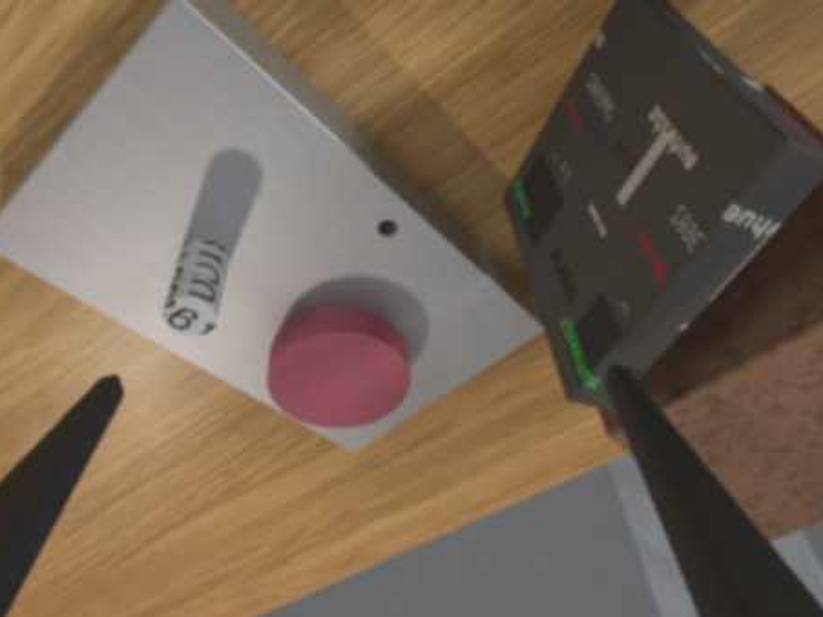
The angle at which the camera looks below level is 48°.
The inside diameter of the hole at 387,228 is 0.6 centimetres.
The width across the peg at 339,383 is 4.9 centimetres.
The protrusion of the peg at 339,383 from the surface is 1.2 centimetres.
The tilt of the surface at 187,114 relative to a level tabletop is 0°.
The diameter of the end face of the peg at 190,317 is 1.5 centimetres.
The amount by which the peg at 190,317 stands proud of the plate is 2.7 centimetres.
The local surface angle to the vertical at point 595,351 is 1°.
